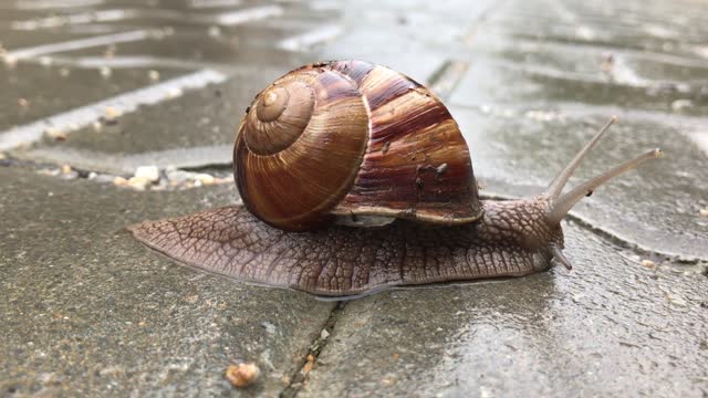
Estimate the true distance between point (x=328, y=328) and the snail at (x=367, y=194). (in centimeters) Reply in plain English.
Somewhere around 2.6 centimetres.
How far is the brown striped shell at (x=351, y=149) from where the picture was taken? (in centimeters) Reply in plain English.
The brown striped shell at (x=351, y=149) sits about 15.0 centimetres away.
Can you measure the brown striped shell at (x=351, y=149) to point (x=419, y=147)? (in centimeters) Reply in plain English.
The distance is about 1.2 centimetres.
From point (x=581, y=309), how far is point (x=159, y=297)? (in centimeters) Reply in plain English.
approx 6.5 centimetres
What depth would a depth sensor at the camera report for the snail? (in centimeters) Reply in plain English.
15.0 centimetres or so.
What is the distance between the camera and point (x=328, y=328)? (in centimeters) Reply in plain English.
13.6 centimetres from the camera.
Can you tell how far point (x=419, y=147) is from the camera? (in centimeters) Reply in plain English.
The depth is 15.0 centimetres.
